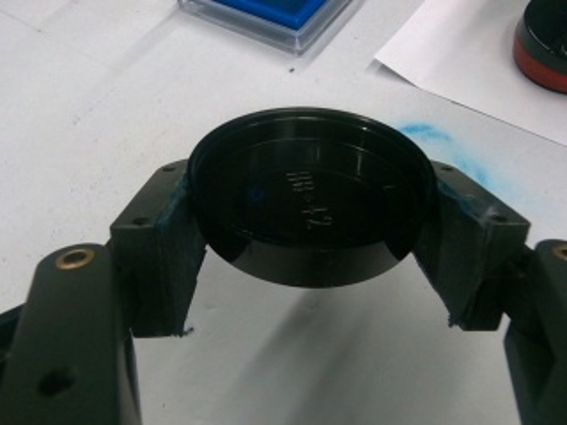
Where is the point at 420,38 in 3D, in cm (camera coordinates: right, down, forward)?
(6.7, -8.5, 18.5)

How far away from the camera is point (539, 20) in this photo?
0.498 ft

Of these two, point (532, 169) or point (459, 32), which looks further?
point (459, 32)

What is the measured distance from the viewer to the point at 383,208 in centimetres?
10.0

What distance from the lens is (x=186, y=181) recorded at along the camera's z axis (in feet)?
0.30

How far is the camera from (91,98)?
0.649 feet

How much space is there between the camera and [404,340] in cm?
12.5

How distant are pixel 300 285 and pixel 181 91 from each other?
144 mm

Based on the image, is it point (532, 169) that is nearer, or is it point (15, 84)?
point (532, 169)

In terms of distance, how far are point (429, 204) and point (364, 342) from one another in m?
0.06

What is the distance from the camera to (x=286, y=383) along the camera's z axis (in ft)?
0.41

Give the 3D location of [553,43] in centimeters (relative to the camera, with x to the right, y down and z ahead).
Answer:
(10.5, -6.6, 14.8)

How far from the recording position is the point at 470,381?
0.12 metres

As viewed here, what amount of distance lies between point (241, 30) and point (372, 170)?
13.7cm

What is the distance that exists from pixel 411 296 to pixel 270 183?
0.07 meters

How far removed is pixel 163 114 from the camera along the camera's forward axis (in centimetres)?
18.5

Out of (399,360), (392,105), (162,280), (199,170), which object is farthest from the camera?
(392,105)

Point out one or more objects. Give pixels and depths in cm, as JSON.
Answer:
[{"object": "round black cap", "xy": [310, 193], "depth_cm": 10.4}]
